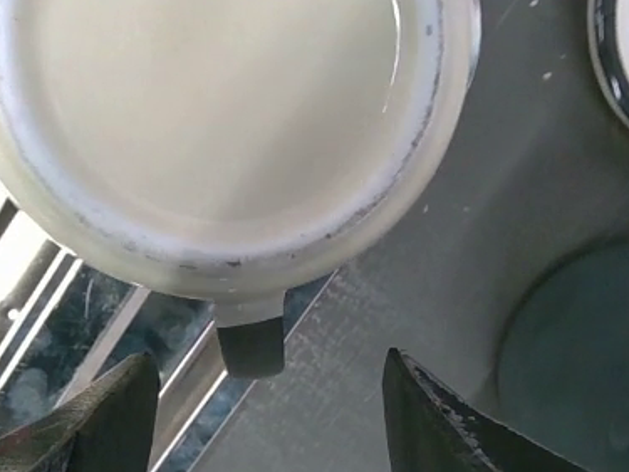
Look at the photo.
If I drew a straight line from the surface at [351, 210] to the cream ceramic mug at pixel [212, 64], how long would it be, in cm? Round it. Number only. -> 3
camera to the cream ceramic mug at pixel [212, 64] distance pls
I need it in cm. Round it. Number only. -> 10
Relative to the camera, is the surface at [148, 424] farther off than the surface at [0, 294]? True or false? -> False
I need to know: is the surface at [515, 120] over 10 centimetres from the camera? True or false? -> True
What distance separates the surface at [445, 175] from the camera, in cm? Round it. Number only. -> 20
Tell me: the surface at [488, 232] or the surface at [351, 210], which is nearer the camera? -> surface at [351, 210]
